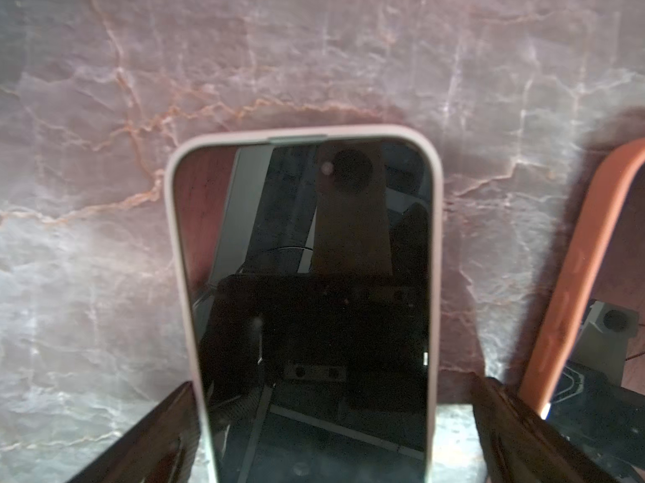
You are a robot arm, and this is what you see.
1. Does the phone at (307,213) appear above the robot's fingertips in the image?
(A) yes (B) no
(A) yes
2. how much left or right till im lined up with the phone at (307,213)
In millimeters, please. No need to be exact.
9 mm to the left
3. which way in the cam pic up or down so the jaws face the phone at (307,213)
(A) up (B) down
(A) up
